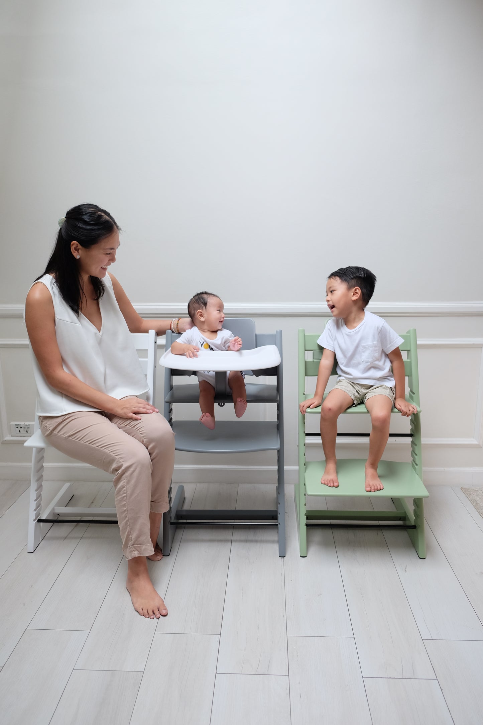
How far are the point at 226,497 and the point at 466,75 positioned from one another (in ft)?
7.21

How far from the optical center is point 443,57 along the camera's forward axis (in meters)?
2.13

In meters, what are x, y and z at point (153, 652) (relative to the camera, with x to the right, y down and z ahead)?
(-0.26, 0.87, 1.47)

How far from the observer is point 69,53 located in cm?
219

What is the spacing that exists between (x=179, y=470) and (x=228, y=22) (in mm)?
2098

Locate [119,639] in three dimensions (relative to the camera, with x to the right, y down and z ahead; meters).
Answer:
(-0.38, 0.86, 1.52)

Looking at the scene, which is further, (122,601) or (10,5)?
(10,5)

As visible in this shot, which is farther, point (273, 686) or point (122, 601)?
point (122, 601)

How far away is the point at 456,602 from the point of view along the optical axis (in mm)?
1666

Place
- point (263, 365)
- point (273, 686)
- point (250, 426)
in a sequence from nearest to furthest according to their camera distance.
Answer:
point (273, 686) → point (263, 365) → point (250, 426)

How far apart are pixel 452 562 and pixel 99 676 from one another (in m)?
1.32

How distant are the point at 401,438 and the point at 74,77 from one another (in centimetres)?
230

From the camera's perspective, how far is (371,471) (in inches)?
75.0

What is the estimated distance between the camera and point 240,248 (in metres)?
2.31

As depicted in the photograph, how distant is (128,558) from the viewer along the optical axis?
5.50 feet

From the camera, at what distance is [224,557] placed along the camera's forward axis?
1938mm

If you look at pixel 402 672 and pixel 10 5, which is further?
pixel 10 5

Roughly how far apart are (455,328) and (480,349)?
0.16m

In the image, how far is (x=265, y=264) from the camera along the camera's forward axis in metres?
2.32

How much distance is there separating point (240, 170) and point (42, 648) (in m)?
1.99

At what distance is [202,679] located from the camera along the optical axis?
138 cm

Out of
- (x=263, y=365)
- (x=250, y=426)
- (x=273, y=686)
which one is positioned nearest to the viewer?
(x=273, y=686)

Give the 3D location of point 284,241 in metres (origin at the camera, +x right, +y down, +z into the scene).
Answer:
(0.20, -0.56, 2.29)
